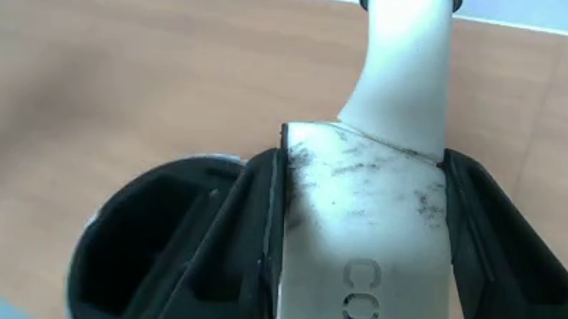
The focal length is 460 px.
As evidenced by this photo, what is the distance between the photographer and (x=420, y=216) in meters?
0.11

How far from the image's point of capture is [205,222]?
311mm

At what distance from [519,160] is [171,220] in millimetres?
401

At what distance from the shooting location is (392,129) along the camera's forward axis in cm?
11.8

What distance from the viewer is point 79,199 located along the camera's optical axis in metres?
0.63

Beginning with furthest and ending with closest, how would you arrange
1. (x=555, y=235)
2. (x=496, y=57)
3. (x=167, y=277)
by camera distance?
(x=496, y=57) → (x=555, y=235) → (x=167, y=277)

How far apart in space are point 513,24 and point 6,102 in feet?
2.66

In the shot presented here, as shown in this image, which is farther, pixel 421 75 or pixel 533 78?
pixel 533 78

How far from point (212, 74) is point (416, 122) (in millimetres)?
653

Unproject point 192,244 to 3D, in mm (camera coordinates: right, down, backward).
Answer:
(-57, 55, -302)

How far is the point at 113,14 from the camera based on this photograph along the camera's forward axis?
0.92m

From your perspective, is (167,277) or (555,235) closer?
(167,277)

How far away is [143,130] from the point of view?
691 millimetres

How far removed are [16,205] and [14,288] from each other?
13.3 cm

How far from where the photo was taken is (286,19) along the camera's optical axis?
0.79 m

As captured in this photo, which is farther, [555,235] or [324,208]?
[555,235]

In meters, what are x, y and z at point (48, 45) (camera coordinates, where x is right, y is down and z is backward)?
(-0.431, -0.210, -0.907)

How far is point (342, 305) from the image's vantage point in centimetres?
11.4

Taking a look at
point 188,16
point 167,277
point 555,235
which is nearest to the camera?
point 167,277

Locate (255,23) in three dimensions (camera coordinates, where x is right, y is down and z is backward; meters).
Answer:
(-0.047, -0.232, -0.805)

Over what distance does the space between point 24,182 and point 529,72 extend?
2.296 feet

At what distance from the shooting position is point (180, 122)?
0.69 meters

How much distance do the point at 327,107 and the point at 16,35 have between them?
676 millimetres
